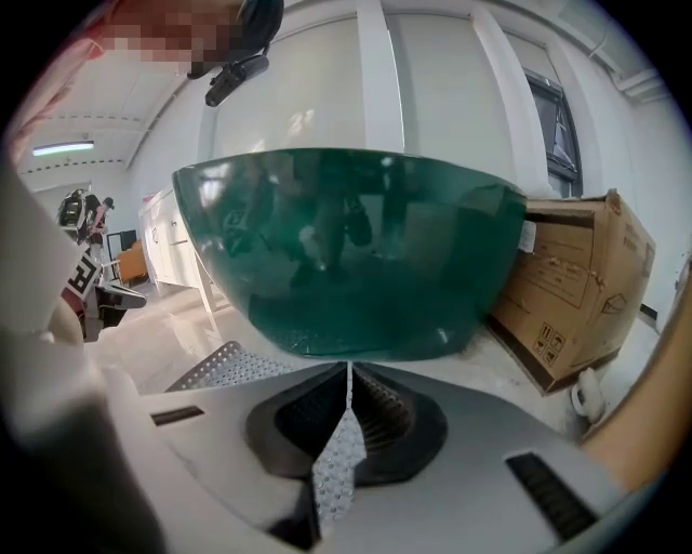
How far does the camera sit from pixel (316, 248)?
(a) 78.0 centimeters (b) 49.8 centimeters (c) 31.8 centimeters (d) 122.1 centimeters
c
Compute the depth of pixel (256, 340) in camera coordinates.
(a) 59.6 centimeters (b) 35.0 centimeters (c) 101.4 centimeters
a
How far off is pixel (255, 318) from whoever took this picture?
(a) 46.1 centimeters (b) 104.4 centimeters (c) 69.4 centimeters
a
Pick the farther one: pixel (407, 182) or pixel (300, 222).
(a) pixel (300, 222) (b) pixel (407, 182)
a
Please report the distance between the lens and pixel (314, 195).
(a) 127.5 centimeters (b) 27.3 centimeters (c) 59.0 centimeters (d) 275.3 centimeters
b
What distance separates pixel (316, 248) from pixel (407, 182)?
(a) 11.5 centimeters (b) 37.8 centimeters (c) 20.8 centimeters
c
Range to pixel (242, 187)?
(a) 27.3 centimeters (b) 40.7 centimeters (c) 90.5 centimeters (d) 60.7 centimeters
a
